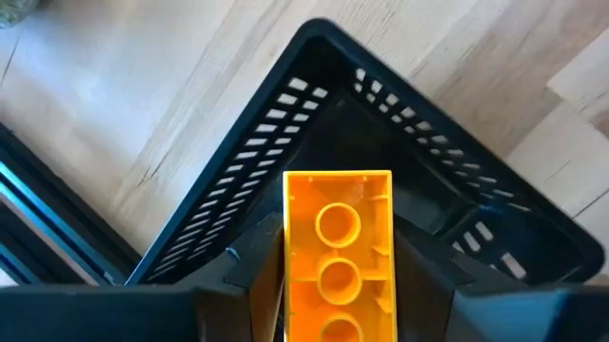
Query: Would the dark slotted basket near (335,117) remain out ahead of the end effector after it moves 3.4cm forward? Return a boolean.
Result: true
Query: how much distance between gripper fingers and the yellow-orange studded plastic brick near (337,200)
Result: about 1.9cm
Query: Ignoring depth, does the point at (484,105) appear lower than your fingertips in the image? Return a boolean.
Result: false
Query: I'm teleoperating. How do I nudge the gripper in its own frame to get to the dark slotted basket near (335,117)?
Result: 0.4cm right / 3.0cm up / 5.4cm forward
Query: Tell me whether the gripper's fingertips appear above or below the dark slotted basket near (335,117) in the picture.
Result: below
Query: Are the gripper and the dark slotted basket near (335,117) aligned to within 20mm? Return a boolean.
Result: false
